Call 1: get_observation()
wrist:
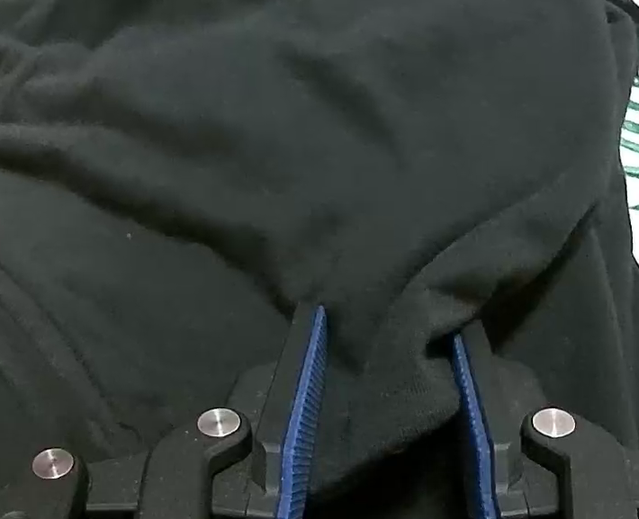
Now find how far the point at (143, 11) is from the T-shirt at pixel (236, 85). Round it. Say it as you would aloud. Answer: seven centimetres
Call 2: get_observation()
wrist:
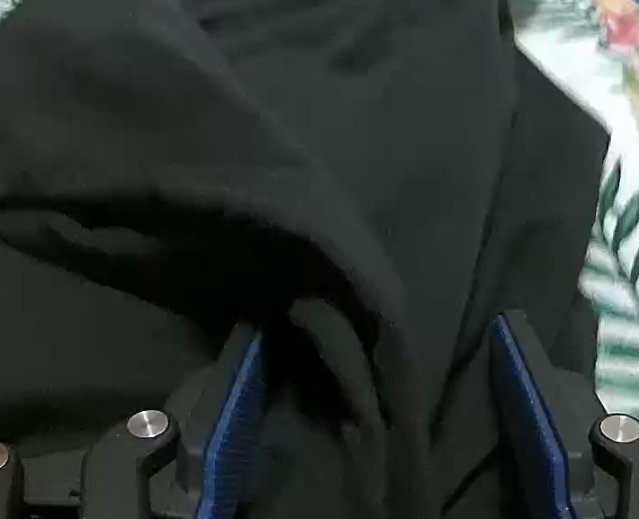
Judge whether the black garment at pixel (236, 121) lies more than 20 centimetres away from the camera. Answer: no
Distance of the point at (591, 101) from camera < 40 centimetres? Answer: yes
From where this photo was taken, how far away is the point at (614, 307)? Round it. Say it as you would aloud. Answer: thirteen centimetres
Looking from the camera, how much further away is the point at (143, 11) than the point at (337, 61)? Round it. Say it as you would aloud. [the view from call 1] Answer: three centimetres
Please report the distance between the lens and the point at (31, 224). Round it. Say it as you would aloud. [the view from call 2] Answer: fourteen centimetres
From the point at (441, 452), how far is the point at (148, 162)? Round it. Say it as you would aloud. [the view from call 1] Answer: eleven centimetres
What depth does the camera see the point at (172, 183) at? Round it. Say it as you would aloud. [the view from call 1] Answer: fourteen centimetres
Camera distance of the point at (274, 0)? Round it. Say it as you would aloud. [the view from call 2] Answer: twenty-two centimetres
